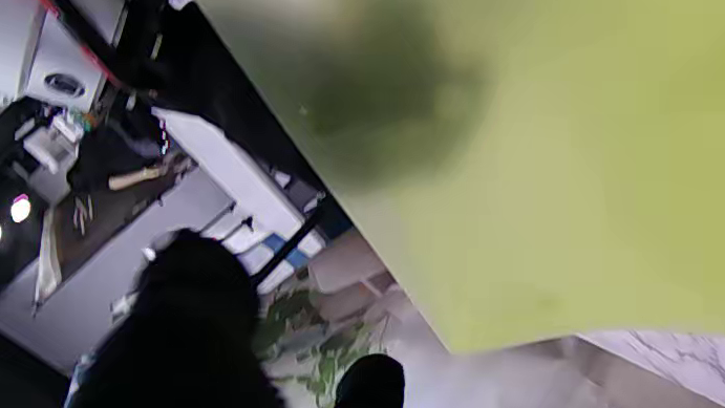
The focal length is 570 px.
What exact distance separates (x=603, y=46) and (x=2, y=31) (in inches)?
8.31

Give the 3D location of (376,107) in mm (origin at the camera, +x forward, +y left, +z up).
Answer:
(234, -7, 38)

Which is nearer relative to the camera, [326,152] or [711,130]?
[711,130]

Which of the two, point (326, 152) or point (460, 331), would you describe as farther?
point (460, 331)

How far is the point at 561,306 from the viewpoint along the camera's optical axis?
287 millimetres

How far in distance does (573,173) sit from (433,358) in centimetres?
52.9

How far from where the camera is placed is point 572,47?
201 mm

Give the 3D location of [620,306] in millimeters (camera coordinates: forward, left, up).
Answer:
(274, -132, -52)

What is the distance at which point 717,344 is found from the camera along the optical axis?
1.123 ft

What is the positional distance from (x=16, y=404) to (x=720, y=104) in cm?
514.9

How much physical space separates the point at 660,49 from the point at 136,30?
7.66 inches

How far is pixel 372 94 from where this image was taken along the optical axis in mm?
231

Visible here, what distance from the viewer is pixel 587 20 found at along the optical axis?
0.635ft

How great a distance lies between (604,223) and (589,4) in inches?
3.92

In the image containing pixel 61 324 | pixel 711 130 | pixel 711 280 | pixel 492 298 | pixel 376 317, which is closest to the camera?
pixel 711 130

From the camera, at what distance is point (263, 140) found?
26.3 centimetres

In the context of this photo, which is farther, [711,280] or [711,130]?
[711,280]

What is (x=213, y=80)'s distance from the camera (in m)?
0.26

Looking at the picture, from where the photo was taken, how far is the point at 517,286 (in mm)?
287

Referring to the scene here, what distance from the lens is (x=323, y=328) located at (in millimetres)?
893

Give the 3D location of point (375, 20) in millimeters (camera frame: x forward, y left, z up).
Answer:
(210, -6, 65)

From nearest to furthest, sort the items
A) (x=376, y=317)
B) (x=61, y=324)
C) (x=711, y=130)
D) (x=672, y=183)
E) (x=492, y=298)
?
1. (x=711, y=130)
2. (x=672, y=183)
3. (x=492, y=298)
4. (x=376, y=317)
5. (x=61, y=324)

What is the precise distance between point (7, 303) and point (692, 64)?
17.882ft
